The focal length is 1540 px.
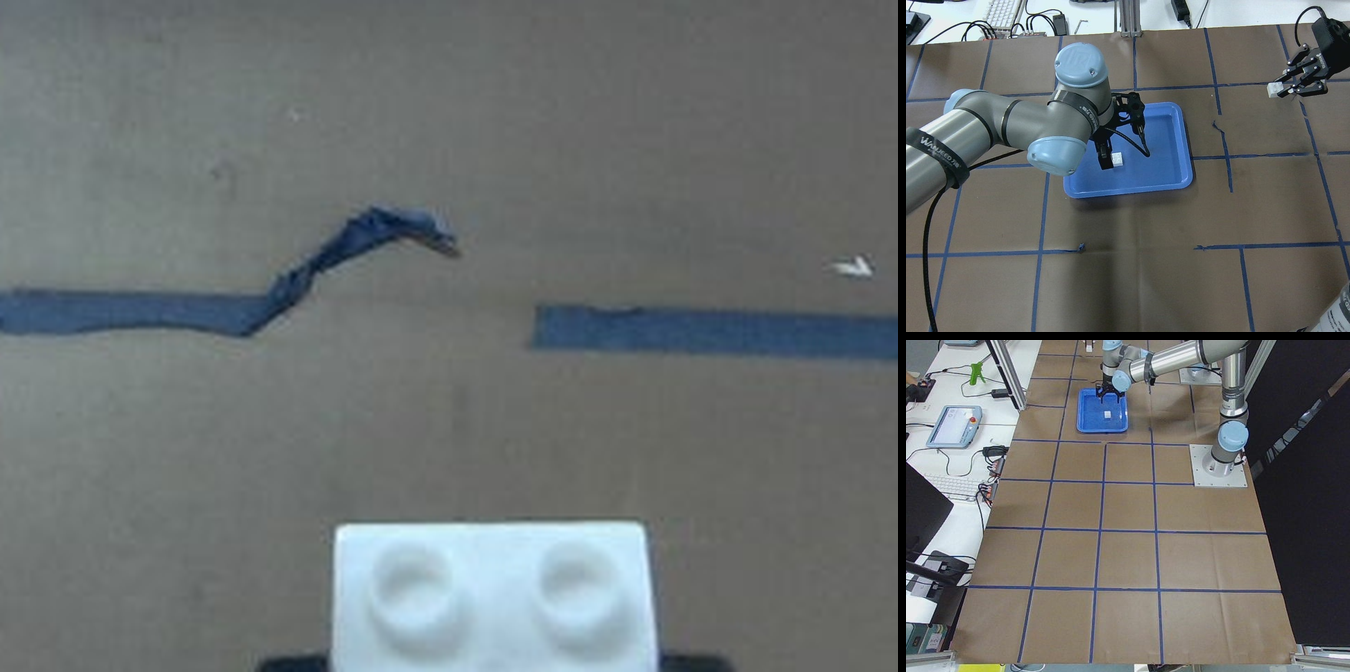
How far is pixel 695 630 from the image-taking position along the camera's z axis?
296 millimetres

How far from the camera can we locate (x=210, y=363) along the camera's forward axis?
12.43 inches

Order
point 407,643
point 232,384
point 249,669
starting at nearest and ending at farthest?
point 407,643 → point 249,669 → point 232,384

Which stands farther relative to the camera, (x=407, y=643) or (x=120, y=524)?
(x=120, y=524)

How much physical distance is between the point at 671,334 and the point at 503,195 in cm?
4.7

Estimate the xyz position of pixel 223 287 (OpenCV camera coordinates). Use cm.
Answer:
(-4.8, -1.0, 32.3)

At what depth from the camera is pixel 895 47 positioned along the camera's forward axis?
35.5cm

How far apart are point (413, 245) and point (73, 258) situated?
7.3 centimetres

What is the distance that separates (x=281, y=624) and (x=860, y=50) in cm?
18.4

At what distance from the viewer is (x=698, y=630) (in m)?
0.296

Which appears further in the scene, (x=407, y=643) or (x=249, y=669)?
(x=249, y=669)

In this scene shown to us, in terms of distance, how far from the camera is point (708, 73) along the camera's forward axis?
350 millimetres

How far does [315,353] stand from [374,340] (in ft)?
0.041

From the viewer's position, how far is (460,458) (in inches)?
12.16

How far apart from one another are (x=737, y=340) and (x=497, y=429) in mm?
54

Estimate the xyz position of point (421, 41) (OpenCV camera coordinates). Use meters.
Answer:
(-0.006, -0.068, 0.351)

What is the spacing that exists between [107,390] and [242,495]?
3.6 centimetres

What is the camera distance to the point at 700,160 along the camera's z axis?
34.0 cm

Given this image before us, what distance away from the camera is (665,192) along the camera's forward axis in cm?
33.6

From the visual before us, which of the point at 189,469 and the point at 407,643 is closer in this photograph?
the point at 407,643

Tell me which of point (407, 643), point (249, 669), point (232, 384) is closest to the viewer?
point (407, 643)

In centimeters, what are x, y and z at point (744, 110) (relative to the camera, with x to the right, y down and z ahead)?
(6.6, -5.1, 34.6)

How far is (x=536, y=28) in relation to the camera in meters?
0.354
